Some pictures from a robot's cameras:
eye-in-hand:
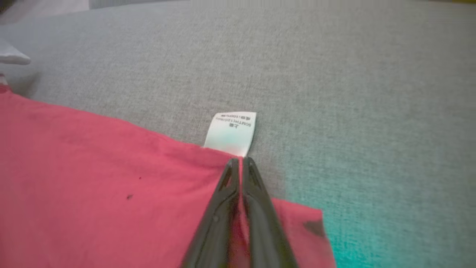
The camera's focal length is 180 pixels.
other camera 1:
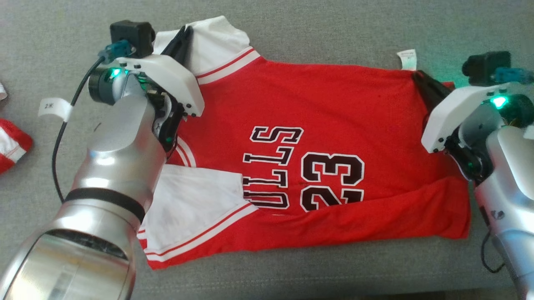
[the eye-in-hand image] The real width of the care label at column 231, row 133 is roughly 2.8cm.
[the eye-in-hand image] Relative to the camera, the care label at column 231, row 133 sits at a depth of 11.1cm.
